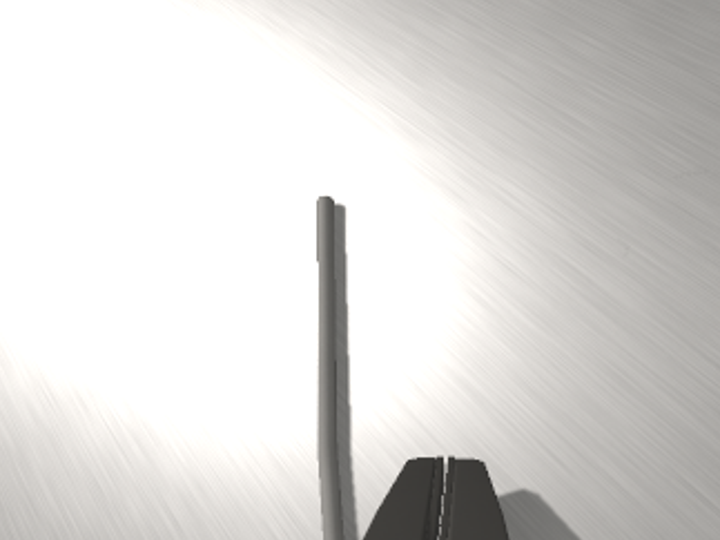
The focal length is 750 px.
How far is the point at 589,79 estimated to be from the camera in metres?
0.18

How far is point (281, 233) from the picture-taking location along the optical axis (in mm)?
217

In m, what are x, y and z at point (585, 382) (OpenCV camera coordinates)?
(0.048, 0.024, 0.153)

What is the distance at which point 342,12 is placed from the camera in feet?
0.79

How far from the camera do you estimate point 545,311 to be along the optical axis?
6.48 inches

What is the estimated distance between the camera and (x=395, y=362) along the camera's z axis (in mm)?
181

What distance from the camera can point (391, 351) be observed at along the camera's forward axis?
183 millimetres

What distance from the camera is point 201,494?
196 mm

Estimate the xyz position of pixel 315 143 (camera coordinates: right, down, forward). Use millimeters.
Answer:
(-12, -36, 224)

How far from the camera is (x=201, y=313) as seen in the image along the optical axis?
0.22 meters

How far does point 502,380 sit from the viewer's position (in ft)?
0.54
